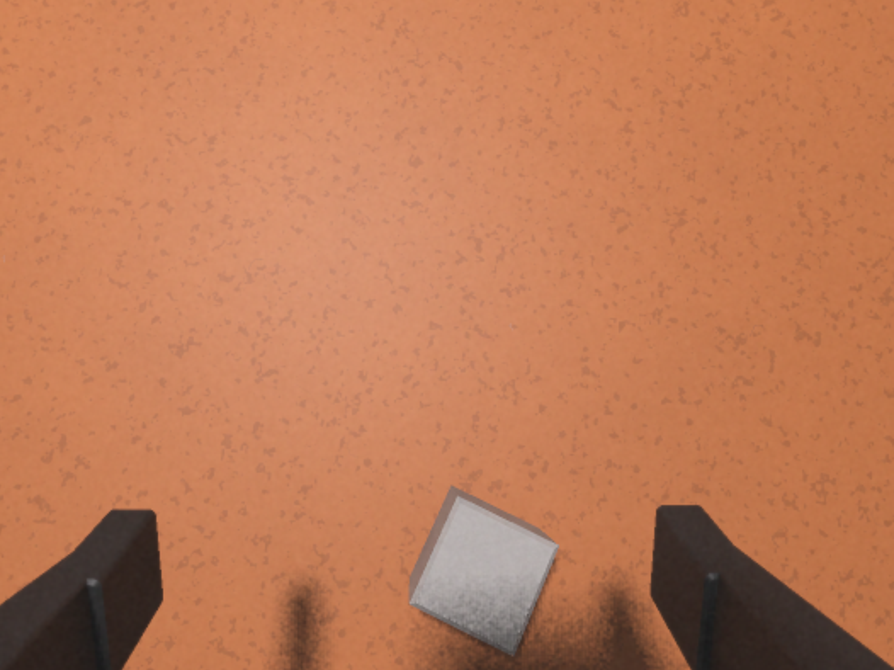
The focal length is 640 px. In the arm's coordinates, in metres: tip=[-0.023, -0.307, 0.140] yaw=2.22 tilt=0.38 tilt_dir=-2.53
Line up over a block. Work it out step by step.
Block: pixel (481, 570)
Spot straight below the gripper: (409, 485)
Offset right in the image ~ 0.018 m
Offset up in the image ~ -0.019 m
Image right, in the arm's axes = (cos(yaw), sin(yaw)) = (cos(2.22), sin(2.22)) = (-0.605, 0.797)
Image up, in the arm's axes = (-sin(yaw), cos(yaw)) = (-0.797, -0.605)
Move = offset right * image right + offset up * image up = 0.018 * (-0.605, 0.797) + (-0.019) * (-0.797, -0.605) = (0.004, 0.026) m
Goal = tip + move = (-0.023, -0.307) + (0.004, 0.026) = (-0.019, -0.281) m
Length of the move = sqrt(0.004**2 + 0.026**2) = 0.026 m
Lined up before moving (within 0.02 m)? 0.026 >= 0.02, so no
